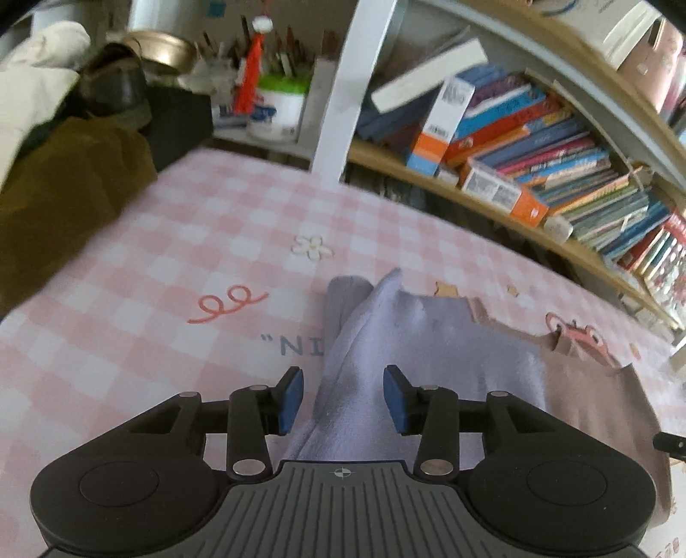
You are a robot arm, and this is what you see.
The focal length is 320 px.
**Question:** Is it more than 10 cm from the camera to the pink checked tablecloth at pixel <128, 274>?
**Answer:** Yes.

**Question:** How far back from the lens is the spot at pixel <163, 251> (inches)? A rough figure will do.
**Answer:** 9

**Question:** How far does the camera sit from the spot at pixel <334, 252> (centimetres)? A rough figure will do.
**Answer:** 30

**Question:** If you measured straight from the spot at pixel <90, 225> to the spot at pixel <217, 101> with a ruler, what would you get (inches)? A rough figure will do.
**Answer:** 15

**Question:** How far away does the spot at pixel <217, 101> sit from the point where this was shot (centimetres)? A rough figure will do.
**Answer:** 47

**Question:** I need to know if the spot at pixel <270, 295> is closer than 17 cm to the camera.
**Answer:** No.

